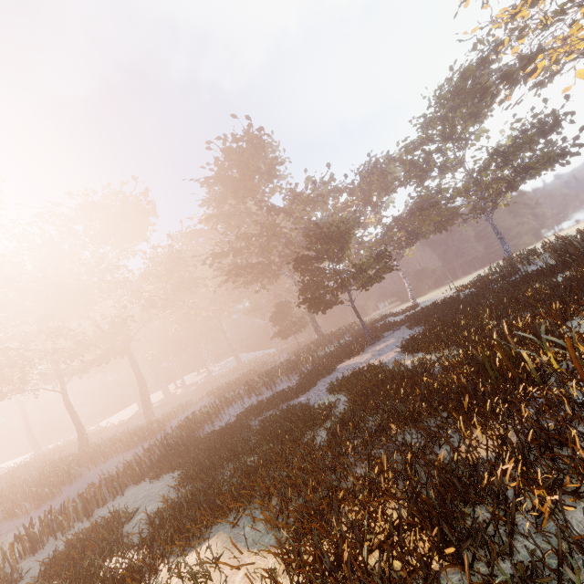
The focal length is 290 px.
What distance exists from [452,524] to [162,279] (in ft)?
148

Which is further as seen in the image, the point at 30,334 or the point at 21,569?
the point at 30,334

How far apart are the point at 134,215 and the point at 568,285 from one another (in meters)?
51.4

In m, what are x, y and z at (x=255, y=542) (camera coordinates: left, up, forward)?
(0.64, -4.31, 5.02)

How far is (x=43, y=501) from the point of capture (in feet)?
66.0

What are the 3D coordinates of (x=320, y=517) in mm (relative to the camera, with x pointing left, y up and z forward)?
(-482, -3789, 4898)

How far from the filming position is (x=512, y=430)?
4805 mm

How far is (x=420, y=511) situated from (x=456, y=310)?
1296 cm

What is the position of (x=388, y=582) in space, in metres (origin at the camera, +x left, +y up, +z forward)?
(-0.96, -2.91, 2.93)

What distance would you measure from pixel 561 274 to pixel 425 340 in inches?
289

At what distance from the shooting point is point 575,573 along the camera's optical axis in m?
2.59

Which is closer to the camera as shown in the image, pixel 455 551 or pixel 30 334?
pixel 455 551

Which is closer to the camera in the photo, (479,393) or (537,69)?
(479,393)

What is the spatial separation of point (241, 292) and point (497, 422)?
51.6 meters

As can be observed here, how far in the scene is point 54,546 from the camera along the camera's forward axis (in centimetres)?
1045

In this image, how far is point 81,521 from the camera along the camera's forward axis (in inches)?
464

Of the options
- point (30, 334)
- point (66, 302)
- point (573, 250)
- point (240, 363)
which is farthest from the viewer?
point (240, 363)

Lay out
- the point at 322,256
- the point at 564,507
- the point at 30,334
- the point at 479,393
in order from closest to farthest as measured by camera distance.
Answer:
the point at 564,507, the point at 479,393, the point at 322,256, the point at 30,334

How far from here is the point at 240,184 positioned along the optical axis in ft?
109

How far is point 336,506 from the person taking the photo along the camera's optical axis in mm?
4410

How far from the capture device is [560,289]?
970cm

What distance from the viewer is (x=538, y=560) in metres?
2.75

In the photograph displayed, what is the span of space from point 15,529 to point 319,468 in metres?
23.4
